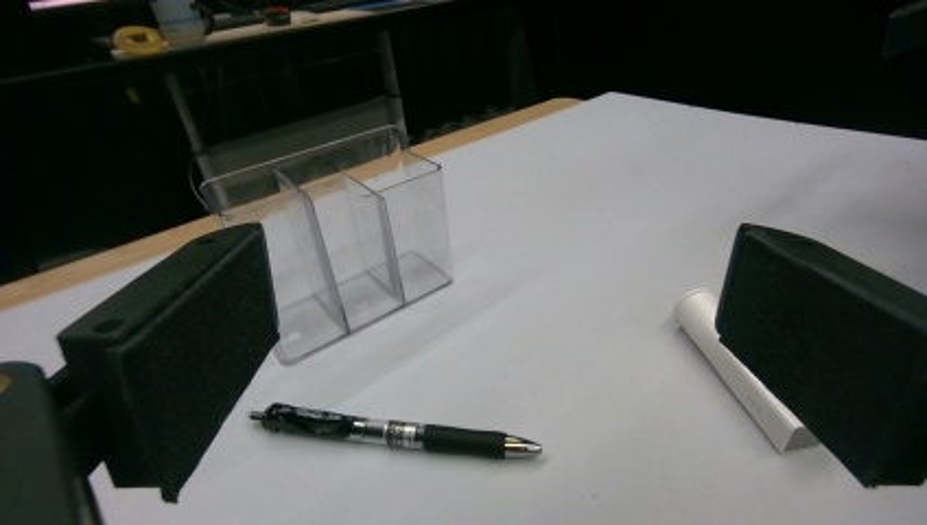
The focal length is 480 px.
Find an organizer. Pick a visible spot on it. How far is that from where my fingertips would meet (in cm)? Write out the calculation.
Where the fingertips would meet: pixel (505, 271), depth ~ 11.2 cm
Organizer: pixel (342, 200), depth ~ 26.3 cm
Ahead = object depth - fingertip depth = 26.3 - 11.2 = 15.1 cm
Right of the fingertips ~ -7.7 cm
Down from the fingertips ~ -3.7 cm
Distance = sqrt(ahead**2 + right**2 + down**2) = sqrt(15.1**2 + (-7.7)**2 + (-3.7)**2) = 17.3 cm
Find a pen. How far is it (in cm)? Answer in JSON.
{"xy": [433, 438], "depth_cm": 22.2}
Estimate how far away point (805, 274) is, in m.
0.072
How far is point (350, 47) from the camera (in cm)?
208.6
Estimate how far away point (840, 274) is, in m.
0.068
